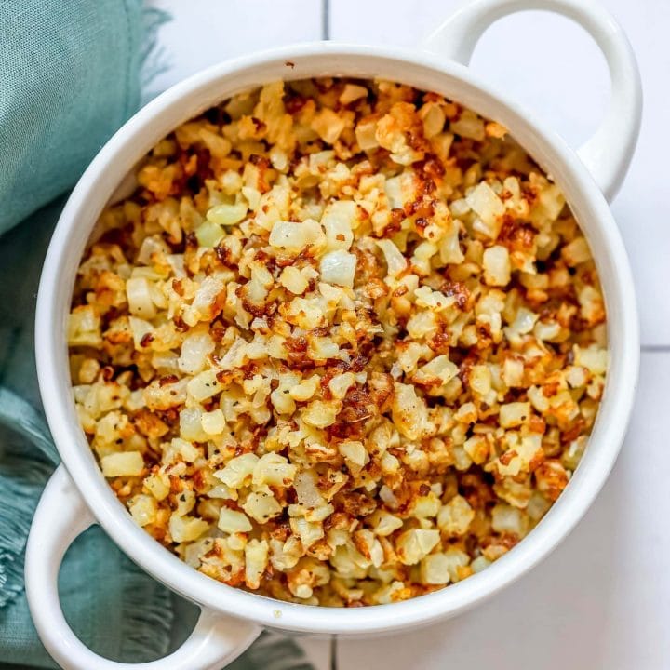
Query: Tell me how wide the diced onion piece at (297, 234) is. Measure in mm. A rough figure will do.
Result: 8
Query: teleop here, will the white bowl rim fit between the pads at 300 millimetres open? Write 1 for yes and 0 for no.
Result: 1
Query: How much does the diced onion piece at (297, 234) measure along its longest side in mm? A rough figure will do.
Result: 14
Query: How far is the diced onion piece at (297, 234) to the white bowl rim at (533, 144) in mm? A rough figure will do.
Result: 66
